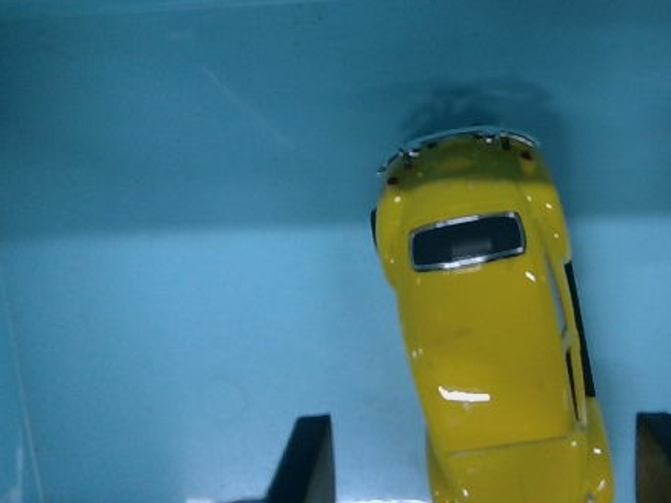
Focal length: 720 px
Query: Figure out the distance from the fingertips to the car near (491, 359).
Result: 20 millimetres.
